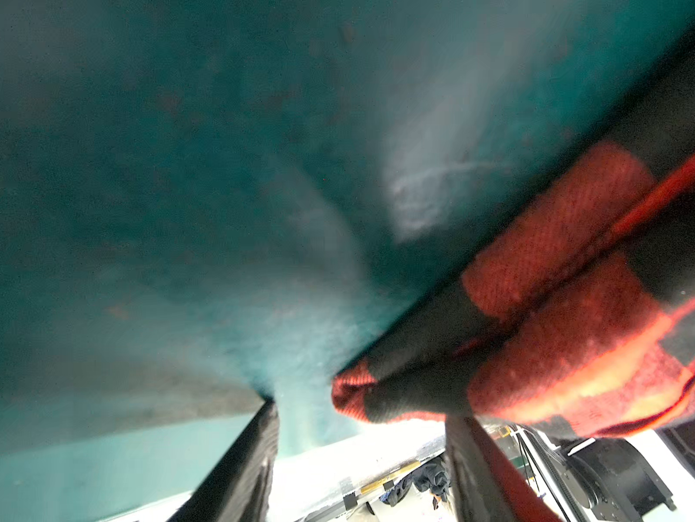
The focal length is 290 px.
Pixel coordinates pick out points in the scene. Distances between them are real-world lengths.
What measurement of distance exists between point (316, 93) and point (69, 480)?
117 millimetres

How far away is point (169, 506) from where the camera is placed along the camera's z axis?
0.151 meters

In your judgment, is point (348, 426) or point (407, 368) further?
point (348, 426)

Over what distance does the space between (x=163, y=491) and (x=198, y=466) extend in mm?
26

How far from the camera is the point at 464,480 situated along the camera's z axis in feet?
0.279

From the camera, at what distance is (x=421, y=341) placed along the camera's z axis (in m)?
0.076

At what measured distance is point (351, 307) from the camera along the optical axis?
0.219 feet

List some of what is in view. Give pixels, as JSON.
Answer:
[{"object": "red-and-black shirt", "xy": [557, 279]}]

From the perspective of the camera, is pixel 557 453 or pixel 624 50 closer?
pixel 624 50

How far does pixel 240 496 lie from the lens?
2.89 inches

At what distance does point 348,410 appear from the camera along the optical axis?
3.90 inches

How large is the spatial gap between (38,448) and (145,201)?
7.0 centimetres

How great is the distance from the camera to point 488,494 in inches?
2.68

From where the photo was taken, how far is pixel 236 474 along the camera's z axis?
2.78 inches

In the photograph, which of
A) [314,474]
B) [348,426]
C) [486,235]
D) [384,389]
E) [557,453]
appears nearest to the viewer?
[486,235]

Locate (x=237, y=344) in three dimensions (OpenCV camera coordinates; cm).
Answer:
(-2.3, 1.6, 6.3)

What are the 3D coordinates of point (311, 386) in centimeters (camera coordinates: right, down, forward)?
(-1.1, 3.8, 9.6)

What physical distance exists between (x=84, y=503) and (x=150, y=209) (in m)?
0.125
